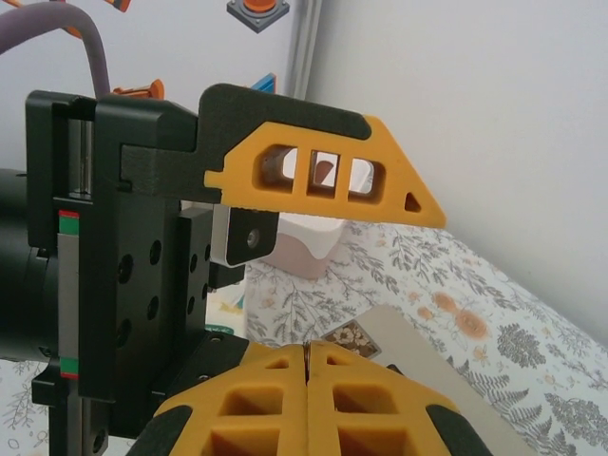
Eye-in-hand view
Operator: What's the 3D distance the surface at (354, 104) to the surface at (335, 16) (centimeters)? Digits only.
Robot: 16.8
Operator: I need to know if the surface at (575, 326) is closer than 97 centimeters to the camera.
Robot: Yes
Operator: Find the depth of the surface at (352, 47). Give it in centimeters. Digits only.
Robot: 69.9
